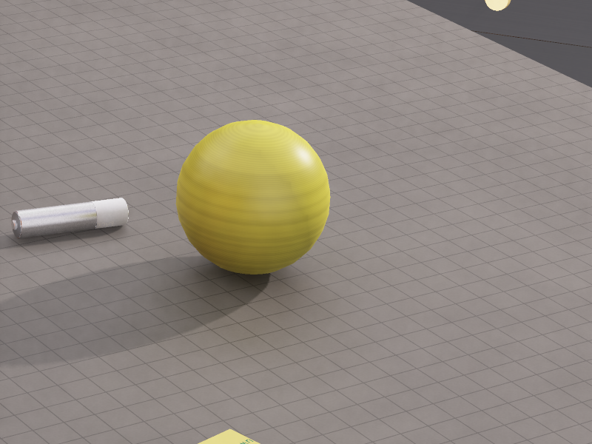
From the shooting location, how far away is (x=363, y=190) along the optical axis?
3.244 ft

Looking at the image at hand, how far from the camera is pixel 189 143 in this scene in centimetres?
102.1

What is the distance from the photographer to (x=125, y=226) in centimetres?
93.7

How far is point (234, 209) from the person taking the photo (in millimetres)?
872

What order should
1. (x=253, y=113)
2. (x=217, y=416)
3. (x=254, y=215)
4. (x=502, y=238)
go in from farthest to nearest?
(x=253, y=113), (x=502, y=238), (x=254, y=215), (x=217, y=416)

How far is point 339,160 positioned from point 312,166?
0.133 metres

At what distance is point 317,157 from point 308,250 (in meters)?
0.034

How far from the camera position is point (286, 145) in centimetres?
88.2

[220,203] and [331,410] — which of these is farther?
[220,203]

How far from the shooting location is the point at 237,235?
875mm

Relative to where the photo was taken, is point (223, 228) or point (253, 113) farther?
point (253, 113)

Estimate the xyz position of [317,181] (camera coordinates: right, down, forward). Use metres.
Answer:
(0.008, -0.015, 0.884)

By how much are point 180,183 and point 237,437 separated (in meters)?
0.157

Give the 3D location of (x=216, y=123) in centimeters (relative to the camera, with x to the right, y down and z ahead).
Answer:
(-3.4, -4.2, 104.5)

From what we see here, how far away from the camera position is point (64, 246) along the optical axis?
915mm

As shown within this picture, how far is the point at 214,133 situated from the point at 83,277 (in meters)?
0.071

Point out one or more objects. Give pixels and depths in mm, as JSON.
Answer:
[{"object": "ball", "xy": [253, 197], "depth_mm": 871}]

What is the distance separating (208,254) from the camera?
88.9cm
